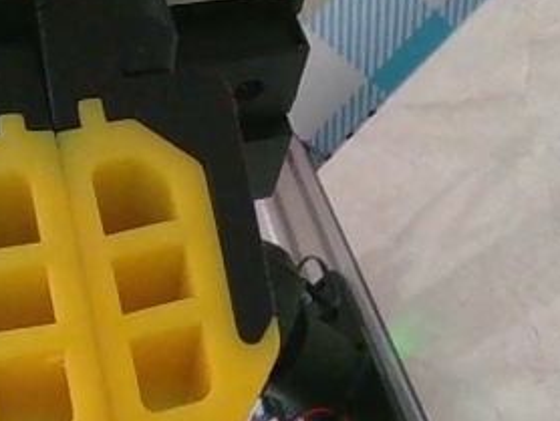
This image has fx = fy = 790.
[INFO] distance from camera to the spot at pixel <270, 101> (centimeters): 16
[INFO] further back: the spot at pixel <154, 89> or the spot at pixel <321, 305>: spot at pixel <321, 305>
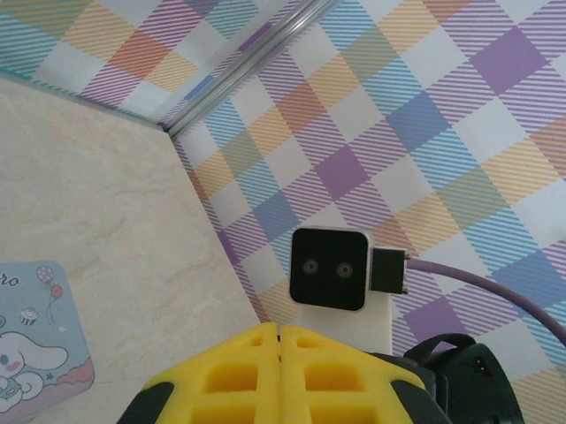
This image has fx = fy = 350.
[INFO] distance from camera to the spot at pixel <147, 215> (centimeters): 61
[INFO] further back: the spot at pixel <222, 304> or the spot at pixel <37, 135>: spot at pixel <222, 304>
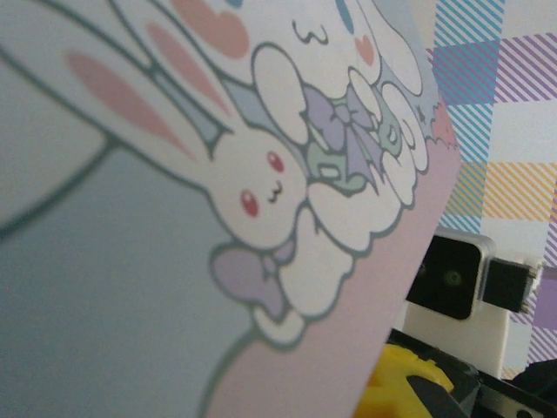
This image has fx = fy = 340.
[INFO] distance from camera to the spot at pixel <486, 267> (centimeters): 16
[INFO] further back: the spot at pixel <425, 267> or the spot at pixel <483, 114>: spot at pixel <483, 114>
